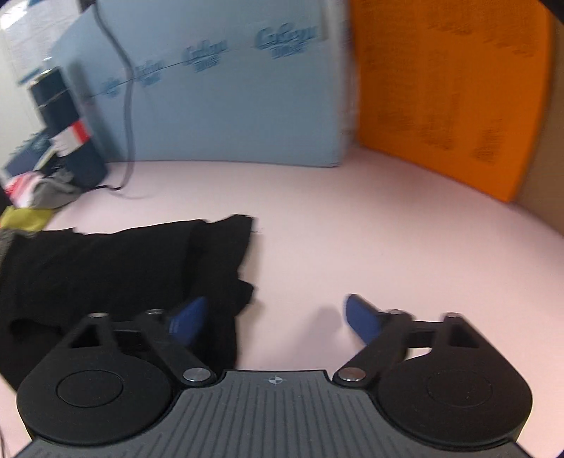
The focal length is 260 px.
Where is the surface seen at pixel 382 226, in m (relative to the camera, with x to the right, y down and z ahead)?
(0.104, -0.006, 0.231)

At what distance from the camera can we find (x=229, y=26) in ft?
0.62

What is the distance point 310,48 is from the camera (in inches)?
7.45

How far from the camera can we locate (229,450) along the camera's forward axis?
34mm

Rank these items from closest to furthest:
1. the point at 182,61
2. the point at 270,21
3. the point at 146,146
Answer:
the point at 270,21 < the point at 182,61 < the point at 146,146

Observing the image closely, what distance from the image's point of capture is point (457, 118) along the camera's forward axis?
0.20 meters

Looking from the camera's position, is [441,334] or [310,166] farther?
[310,166]

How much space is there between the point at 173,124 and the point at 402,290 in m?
0.33

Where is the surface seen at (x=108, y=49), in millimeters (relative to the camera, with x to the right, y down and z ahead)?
(-225, -253, 237)

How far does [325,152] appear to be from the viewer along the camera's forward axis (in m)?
0.27

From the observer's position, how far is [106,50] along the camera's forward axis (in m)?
0.24

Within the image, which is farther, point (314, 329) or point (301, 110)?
point (301, 110)

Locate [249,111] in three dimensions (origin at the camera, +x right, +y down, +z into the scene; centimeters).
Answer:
(-2.4, -13.3, 26.1)

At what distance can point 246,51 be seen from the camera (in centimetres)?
20.9

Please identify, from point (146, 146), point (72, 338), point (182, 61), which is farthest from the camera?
point (146, 146)

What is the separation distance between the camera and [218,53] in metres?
0.22

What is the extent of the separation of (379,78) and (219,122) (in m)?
0.19

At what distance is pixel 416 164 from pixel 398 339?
27.0 cm

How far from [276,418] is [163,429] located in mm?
23

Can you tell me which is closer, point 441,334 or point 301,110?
point 441,334

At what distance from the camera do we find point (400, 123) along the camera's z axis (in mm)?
253

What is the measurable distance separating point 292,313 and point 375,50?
26.9cm

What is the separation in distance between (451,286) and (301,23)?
0.851 ft
